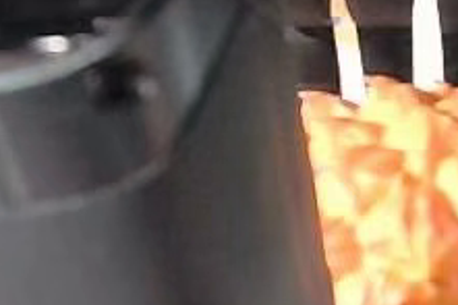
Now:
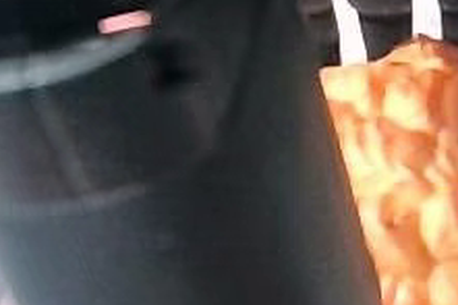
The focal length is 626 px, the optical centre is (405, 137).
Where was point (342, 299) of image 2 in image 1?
on the gripper
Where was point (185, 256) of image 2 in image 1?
on the gripper
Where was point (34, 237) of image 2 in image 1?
on the gripper
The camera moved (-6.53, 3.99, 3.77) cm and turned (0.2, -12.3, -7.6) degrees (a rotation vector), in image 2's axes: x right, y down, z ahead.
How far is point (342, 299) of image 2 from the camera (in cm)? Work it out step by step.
Same point in image 1: it moves with the camera, so can't triangulate
Depth by eye ≈ 6.3 cm
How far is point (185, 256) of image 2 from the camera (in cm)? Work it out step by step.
Same point in image 1: it moves with the camera, so can't triangulate
Depth by eye ≈ 5.0 cm
